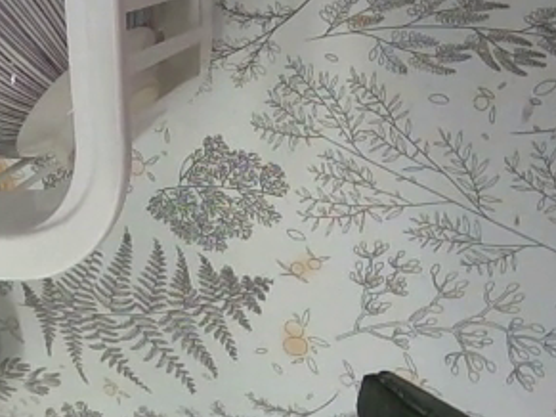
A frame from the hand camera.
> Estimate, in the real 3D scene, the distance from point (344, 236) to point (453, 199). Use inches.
approx. 2.0 in
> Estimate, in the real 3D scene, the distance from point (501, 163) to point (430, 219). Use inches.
approx. 1.5 in
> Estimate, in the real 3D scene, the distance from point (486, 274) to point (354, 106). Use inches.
approx. 3.7 in
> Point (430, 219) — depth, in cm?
approx. 34.5 cm
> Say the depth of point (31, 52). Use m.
approx. 0.248 m
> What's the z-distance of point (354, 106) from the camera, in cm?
approx. 33.9 cm
